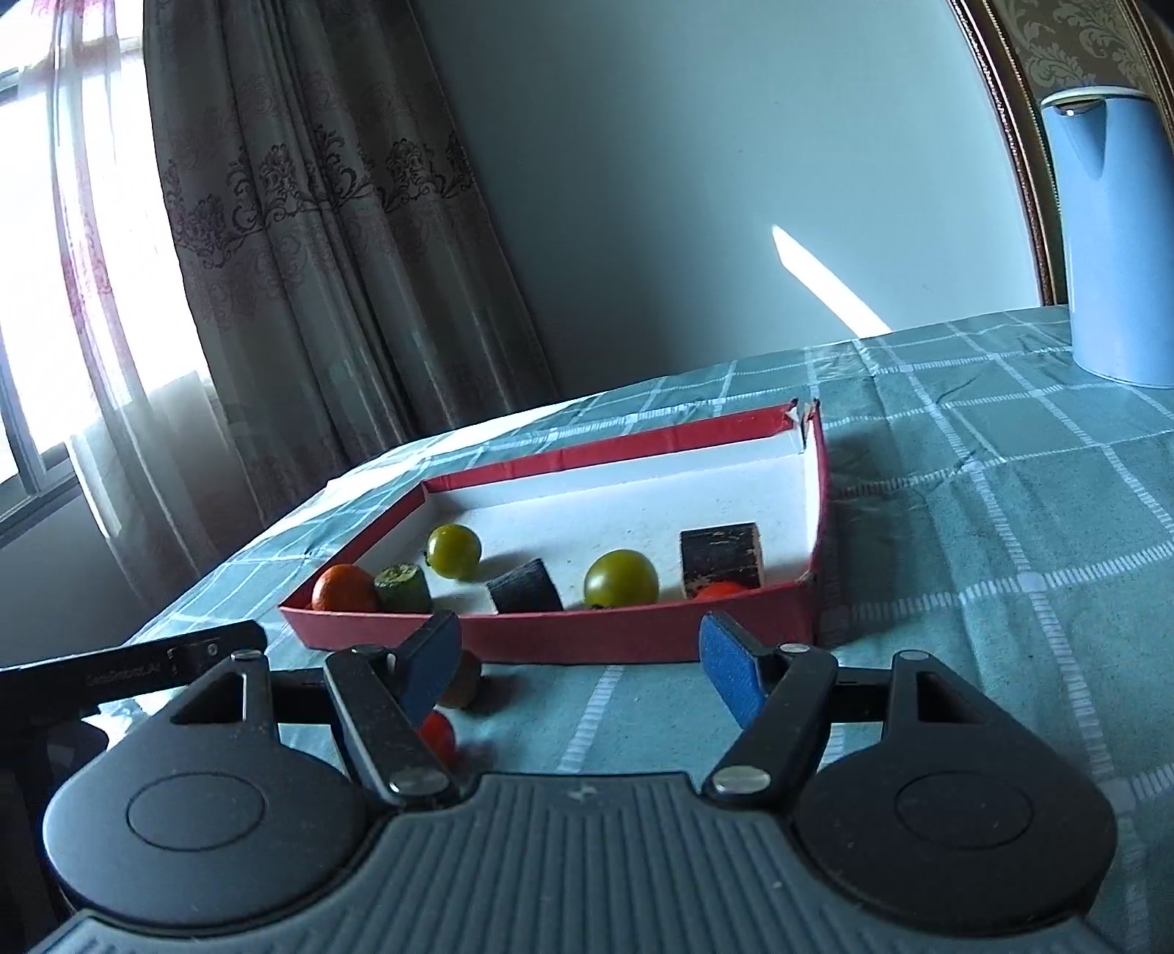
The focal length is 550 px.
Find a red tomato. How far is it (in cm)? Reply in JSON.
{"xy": [715, 594], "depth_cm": 20.1}
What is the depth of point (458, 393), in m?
1.200
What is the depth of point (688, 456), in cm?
36.0
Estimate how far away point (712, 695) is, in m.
0.185
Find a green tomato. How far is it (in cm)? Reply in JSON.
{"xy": [621, 577], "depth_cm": 23.0}
